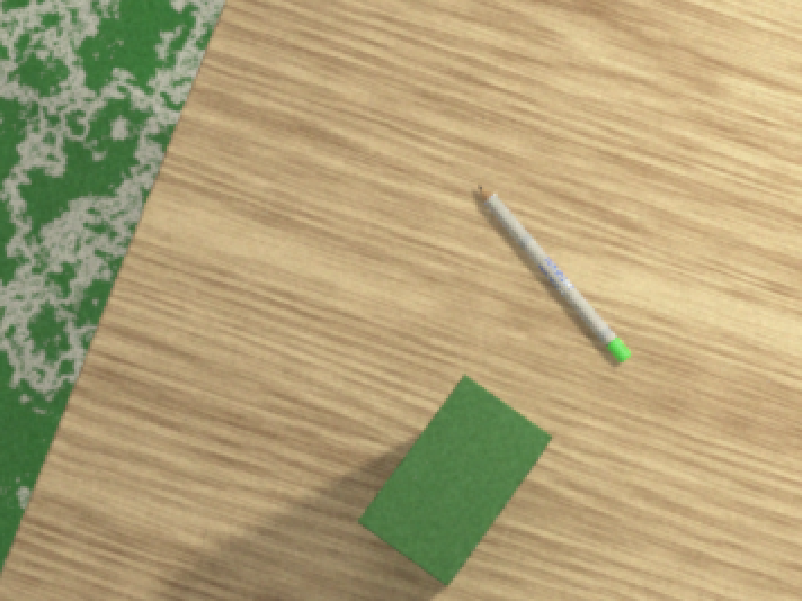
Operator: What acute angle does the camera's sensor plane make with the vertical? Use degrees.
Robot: 78
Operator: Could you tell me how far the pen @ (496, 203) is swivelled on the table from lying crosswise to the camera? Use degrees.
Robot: 51
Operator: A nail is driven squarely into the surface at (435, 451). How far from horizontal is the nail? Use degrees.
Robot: 90
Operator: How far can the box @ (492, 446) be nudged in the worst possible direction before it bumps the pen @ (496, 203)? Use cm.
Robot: 7.0
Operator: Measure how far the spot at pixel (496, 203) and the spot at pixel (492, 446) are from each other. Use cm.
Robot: 18.9
